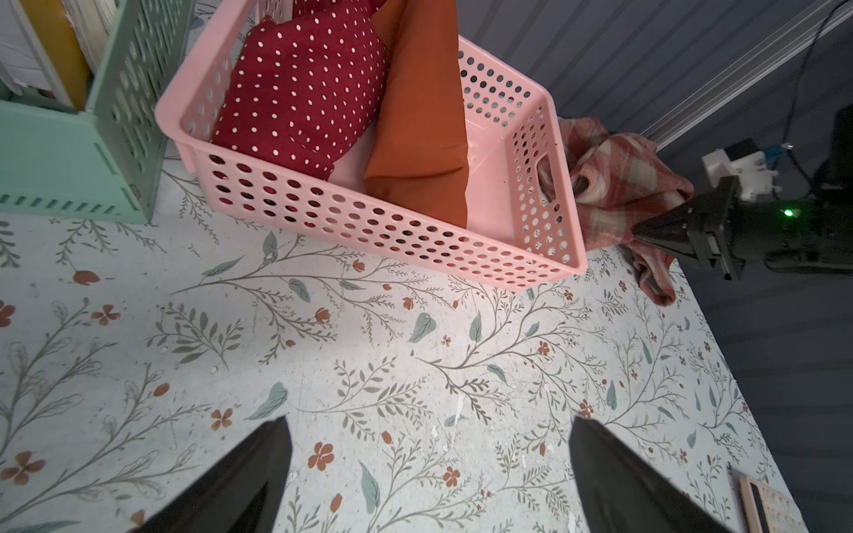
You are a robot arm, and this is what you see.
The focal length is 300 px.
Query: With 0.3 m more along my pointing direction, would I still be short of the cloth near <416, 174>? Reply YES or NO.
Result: NO
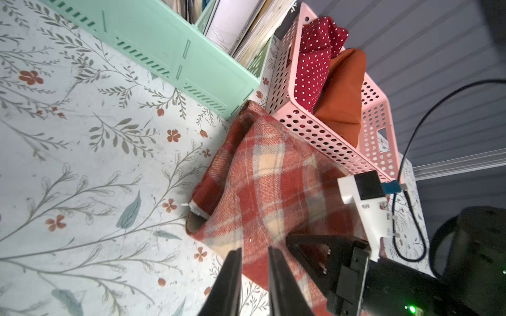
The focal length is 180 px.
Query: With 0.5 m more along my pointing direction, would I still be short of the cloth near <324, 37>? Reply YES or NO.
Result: NO
